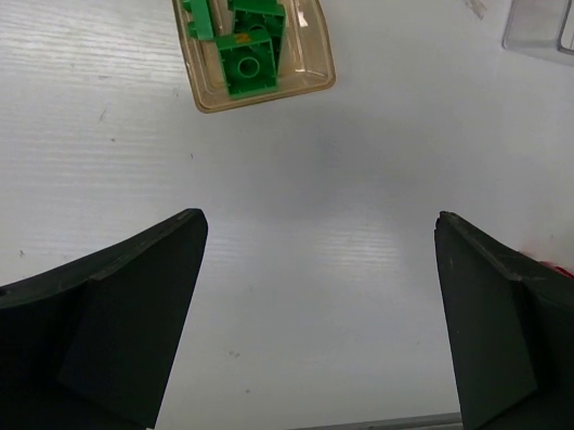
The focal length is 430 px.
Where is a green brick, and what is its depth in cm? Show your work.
Position in the image: (247, 59)
Endpoints: (222, 69), (273, 57)
Apparent size = sqrt((273 - 222)^2 + (69 - 57)^2) = 52 px
Actual size ≈ 3.2 cm
Depth = focal length * actual size / apparent size = 430 * 3.2 / 52 = 26.5 cm
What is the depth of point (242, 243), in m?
0.326
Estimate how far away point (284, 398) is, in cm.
37.3
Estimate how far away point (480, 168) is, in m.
0.362
